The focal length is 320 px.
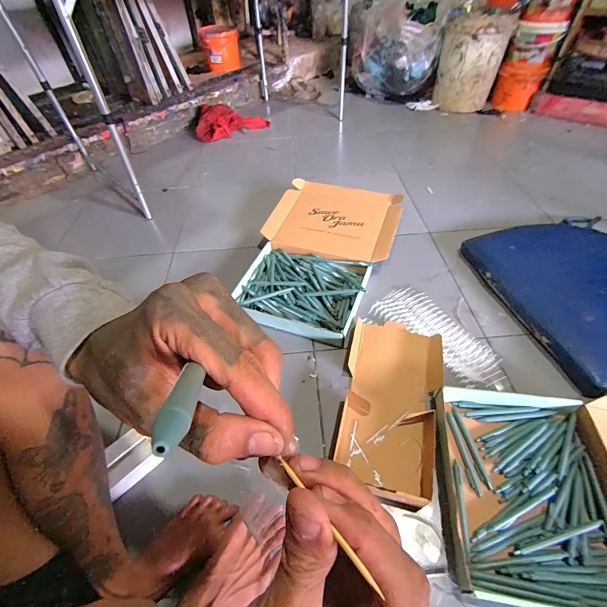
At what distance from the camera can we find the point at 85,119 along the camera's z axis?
4.529 feet

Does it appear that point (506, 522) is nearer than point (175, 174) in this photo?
Yes

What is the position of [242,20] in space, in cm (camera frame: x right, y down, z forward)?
(-36.8, -169.6, 190.8)

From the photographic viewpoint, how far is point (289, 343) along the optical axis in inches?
29.51

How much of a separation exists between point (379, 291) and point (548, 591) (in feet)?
1.996

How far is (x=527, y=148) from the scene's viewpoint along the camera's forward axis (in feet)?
4.195

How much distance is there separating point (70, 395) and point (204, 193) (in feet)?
3.418

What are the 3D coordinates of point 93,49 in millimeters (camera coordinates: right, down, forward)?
(-866, -1049, 1312)

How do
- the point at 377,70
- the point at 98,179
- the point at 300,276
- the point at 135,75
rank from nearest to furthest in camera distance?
1. the point at 300,276
2. the point at 98,179
3. the point at 135,75
4. the point at 377,70

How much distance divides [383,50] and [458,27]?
0.334 m

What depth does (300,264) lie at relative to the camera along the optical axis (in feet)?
2.870

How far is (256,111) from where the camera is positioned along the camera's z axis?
172.6 cm

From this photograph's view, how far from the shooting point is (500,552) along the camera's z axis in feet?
1.552

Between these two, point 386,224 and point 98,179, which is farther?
point 98,179

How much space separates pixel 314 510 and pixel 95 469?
13.79 inches

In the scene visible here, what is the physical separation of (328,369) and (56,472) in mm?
496

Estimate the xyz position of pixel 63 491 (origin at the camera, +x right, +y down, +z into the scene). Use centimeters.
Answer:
(-23.0, 18.0, 30.5)

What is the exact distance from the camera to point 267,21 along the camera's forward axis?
1.946m

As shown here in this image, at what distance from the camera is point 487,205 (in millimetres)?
1056

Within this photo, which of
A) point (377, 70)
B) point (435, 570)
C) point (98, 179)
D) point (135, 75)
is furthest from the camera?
point (377, 70)

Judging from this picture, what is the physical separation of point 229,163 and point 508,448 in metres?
1.328

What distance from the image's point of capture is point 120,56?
1.359m

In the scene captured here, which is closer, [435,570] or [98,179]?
[435,570]
